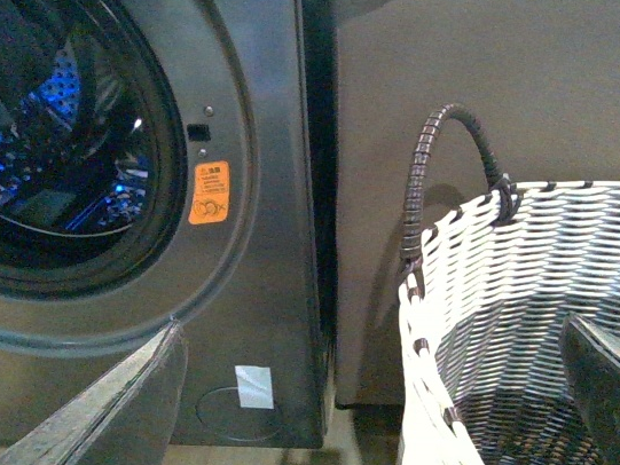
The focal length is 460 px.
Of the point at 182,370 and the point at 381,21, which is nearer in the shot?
the point at 182,370

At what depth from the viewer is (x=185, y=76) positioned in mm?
363

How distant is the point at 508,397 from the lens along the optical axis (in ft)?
1.65

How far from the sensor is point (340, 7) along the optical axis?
1.141 feet

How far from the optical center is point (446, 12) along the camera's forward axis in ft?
1.11

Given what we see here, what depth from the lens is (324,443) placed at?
62.9 centimetres

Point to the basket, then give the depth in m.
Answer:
(555, 257), 0.402 m

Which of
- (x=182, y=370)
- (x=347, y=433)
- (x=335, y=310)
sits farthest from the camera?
(x=347, y=433)

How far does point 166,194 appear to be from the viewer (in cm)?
42.5

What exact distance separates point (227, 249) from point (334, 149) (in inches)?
5.53

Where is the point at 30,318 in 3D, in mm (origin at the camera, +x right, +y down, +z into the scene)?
(-319, 99, 528)

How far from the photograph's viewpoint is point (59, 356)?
0.55 metres

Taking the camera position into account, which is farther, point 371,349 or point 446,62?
point 371,349

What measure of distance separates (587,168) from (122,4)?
0.41m

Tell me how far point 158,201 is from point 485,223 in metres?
0.29

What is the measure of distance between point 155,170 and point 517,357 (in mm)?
409

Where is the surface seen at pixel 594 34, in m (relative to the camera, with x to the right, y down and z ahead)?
(0.216, -0.150, 0.334)

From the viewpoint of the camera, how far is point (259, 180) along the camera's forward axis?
40.3 centimetres
